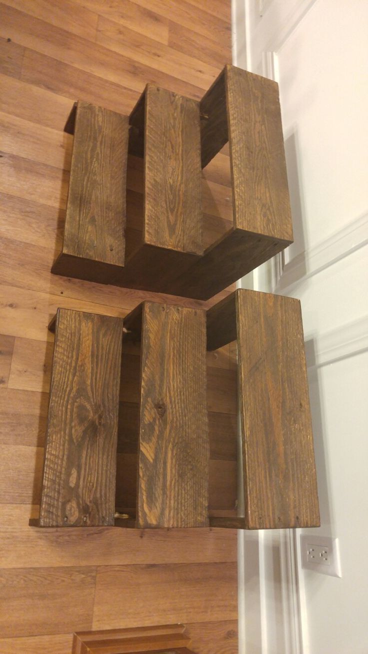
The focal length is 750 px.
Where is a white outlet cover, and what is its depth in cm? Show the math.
Location: (319, 544)
Opposite edges: (301, 533), (342, 575)
Apparent size = sqrt((342 - 301)**2 + (575 - 533)**2) = 59 px
Physical size ~ 11.5 cm
Depth = focal length * physical size / apparent size = 750 * 11.5 / 59 = 146.2 cm
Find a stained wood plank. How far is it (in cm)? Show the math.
Location: (278, 414)
Opposite edges: (266, 295), (284, 526)
Apparent size = sqrt((284 - 266)**2 + (526 - 295)**2) = 232 px
Physical size ~ 44.9 cm
Depth = focal length * physical size / apparent size = 750 * 44.9 / 232 = 145.2 cm
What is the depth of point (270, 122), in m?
1.72
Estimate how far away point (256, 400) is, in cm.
143.7
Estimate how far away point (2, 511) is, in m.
1.50
